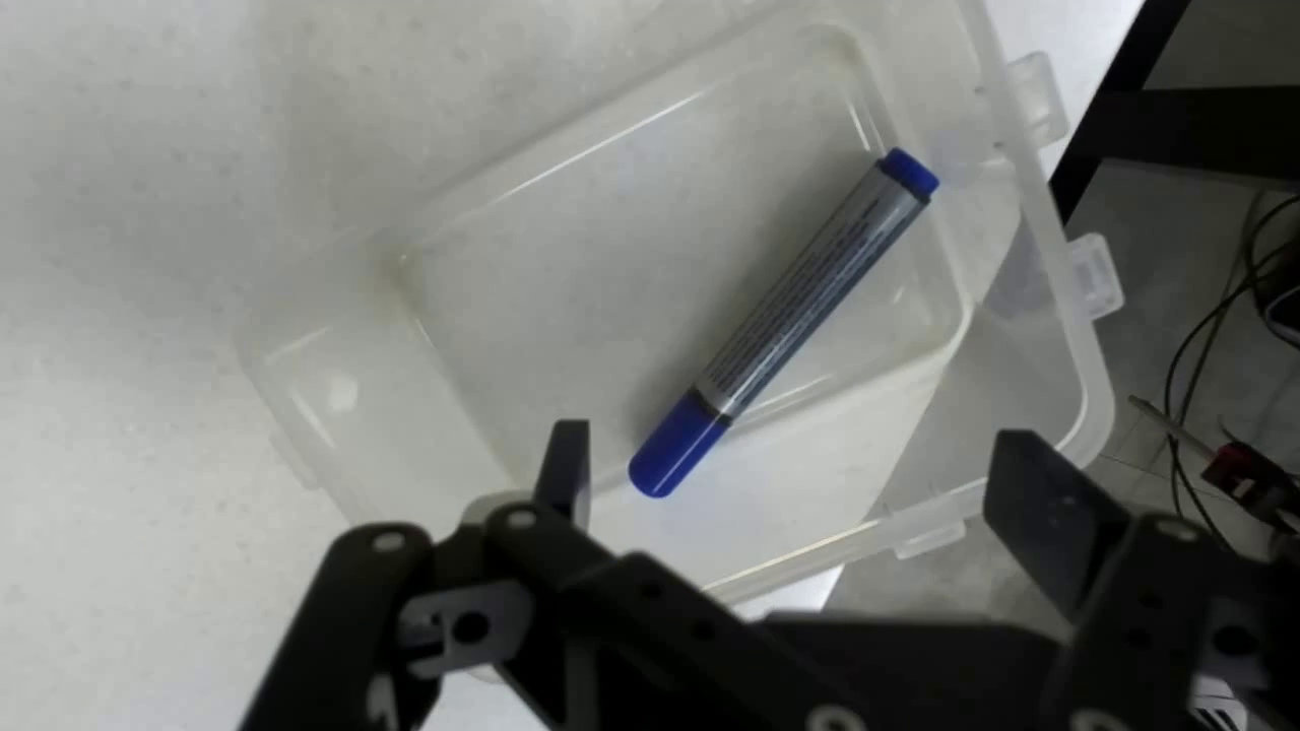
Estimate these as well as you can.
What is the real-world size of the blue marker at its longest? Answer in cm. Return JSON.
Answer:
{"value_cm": 13.2}
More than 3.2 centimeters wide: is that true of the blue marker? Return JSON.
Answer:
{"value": false}
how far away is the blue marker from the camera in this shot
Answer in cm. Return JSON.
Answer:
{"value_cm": 20.6}
